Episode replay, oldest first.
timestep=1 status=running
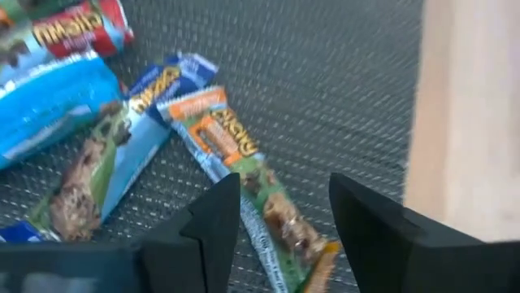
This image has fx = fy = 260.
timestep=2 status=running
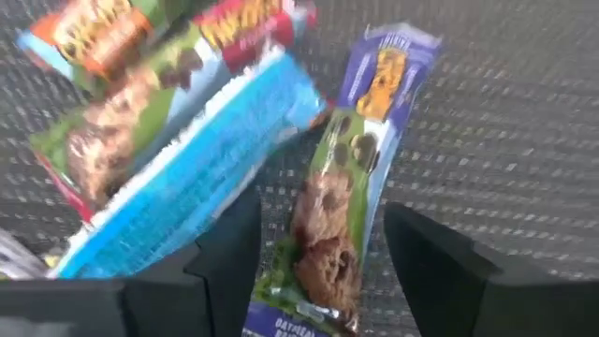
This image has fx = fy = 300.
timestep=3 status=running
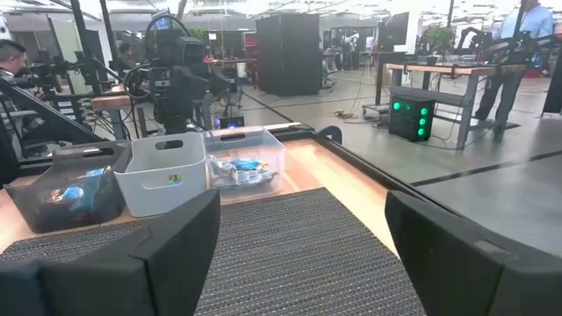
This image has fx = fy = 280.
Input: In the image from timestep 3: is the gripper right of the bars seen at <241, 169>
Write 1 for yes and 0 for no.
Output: 1
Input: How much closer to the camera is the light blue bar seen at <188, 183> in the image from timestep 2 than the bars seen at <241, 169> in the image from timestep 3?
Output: 41.5 cm.
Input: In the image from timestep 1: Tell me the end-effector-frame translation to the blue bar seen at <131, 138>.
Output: Left by 7.6 cm / up by 1.3 cm / forward by 3.0 cm.
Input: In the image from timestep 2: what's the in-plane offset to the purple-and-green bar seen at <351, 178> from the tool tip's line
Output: Right by 0.7 cm / up by 1.7 cm.
